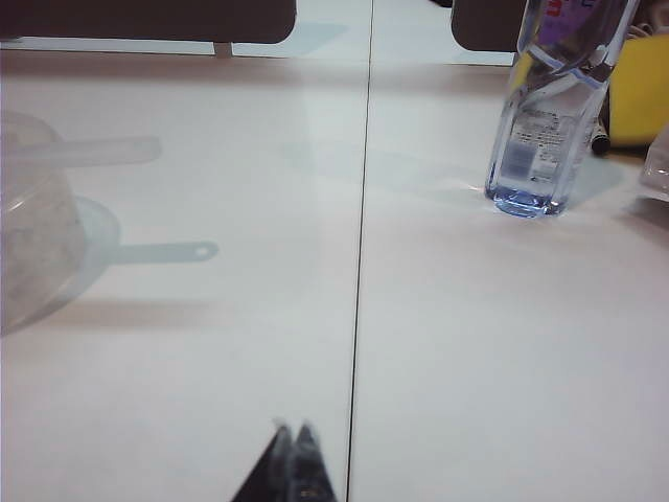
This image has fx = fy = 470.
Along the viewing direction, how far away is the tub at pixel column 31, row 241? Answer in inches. 10.4 inches
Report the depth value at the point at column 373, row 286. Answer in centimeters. 30.4 centimeters
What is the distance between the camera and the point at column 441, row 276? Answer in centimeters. 31.3 centimeters
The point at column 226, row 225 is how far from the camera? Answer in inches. 13.8 inches
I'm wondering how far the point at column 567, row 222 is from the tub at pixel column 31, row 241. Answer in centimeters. 35.9 centimeters
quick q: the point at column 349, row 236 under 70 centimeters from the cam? yes
